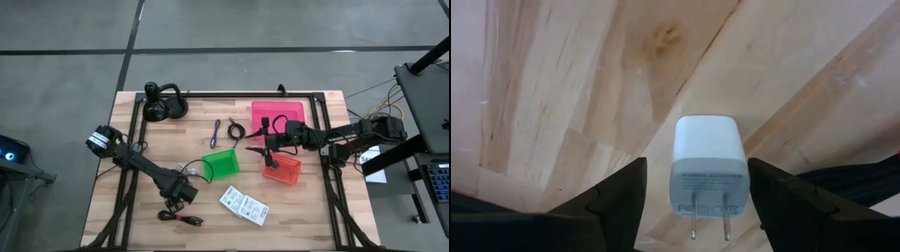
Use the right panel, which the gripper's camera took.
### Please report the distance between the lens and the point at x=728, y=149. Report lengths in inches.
The point at x=728, y=149 sits 3.7 in from the camera.

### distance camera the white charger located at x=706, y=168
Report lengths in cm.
Seen from the camera, the white charger located at x=706, y=168 lies at a depth of 8.7 cm.

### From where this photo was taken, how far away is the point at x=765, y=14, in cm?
The distance from the camera to the point at x=765, y=14 is 8.7 cm.

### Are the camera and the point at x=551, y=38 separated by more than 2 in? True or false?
true

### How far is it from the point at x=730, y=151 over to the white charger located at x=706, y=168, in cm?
The point at x=730, y=151 and the white charger located at x=706, y=168 are 1.4 cm apart.

